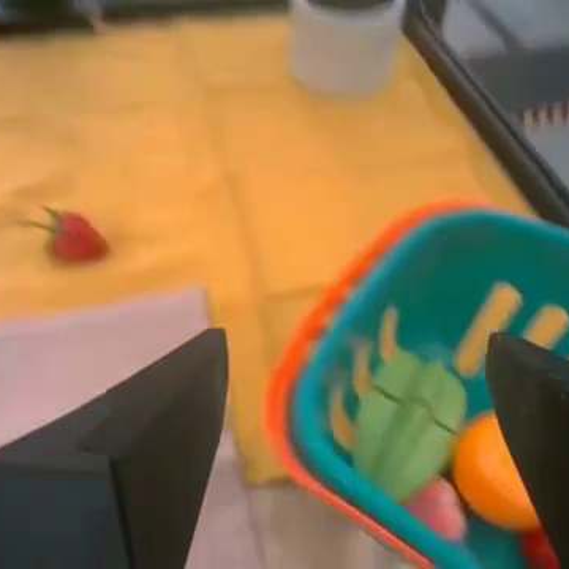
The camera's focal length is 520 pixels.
<question>Counting sideways only, which of the orange at pixel [486, 474] or the strawberry at pixel [78, 245] sits farther from the right side of the frame?</question>
<answer>the strawberry</answer>
<question>Does the strawberry at pixel [78, 245] lie within pixel columns width / 2 to width?</question>
<answer>no</answer>
<question>Viewed in portrait after an anticlockwise quarter-turn, does the orange at pixel [486, 474] lie toward the bottom or top?</question>
<answer>top</answer>
<question>In top-left-origin pixel coordinates, is the y of the strawberry at pixel [78, 245] minus the y of the orange at pixel [486, 474] negative or positive?</question>
<answer>negative</answer>
